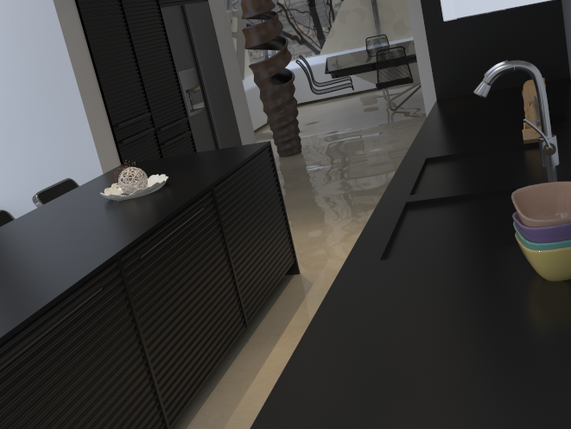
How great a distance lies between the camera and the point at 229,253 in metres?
3.82

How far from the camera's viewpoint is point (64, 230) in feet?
11.2

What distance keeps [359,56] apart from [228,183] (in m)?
7.15

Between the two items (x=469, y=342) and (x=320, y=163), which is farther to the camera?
(x=320, y=163)

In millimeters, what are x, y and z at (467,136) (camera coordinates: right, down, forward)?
(850, -365, 3526)

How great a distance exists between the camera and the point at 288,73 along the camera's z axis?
28.6 feet

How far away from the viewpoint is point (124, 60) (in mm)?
5970

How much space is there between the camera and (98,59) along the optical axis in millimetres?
5628

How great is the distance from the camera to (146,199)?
3.70 m

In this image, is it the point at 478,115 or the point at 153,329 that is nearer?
the point at 153,329

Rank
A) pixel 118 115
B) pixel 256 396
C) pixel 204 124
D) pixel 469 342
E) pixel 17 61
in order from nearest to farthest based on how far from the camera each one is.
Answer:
1. pixel 469 342
2. pixel 256 396
3. pixel 17 61
4. pixel 118 115
5. pixel 204 124

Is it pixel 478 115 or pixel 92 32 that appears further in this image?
pixel 92 32

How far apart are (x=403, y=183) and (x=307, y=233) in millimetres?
2707

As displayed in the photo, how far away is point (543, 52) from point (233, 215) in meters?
2.14

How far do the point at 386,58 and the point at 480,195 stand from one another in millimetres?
7208

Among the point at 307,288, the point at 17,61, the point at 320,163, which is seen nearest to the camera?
the point at 307,288

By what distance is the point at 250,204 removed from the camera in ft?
13.8

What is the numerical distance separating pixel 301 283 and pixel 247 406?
4.60ft

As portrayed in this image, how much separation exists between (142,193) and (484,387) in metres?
2.65

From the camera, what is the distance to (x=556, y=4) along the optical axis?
4.41 metres

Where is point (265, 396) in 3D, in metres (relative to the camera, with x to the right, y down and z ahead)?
(-0.09, 0.79, 3.36)

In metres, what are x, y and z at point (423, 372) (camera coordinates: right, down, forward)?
(0.27, 0.31, 1.48)

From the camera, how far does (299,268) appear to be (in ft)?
16.1
